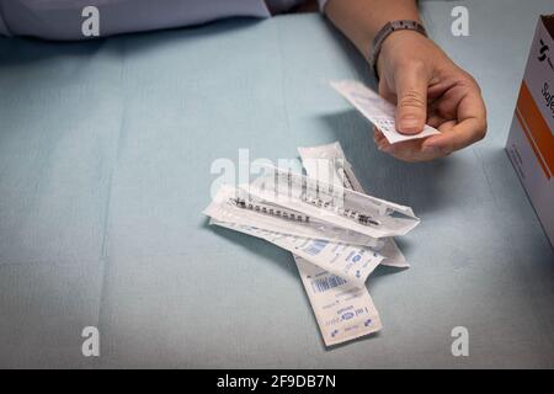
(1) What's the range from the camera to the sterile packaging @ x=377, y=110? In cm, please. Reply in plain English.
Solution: The sterile packaging @ x=377, y=110 is at a depth of 70.2 cm.
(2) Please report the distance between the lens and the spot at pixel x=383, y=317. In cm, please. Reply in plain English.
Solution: From the viewpoint of this photo, the spot at pixel x=383, y=317 is 61.6 cm away.
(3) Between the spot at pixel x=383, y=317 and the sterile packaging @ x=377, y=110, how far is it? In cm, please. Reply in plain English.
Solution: The distance from the sterile packaging @ x=377, y=110 to the spot at pixel x=383, y=317 is 17.9 cm.
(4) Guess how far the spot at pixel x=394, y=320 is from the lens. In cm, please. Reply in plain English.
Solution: Measured from the camera, the spot at pixel x=394, y=320 is 61.5 cm away.
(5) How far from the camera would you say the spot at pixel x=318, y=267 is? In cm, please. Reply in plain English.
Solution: The estimated depth of the spot at pixel x=318, y=267 from the camera is 64.0 cm.
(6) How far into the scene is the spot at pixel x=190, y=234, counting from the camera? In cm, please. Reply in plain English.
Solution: The image puts the spot at pixel x=190, y=234 at a depth of 67.2 cm.
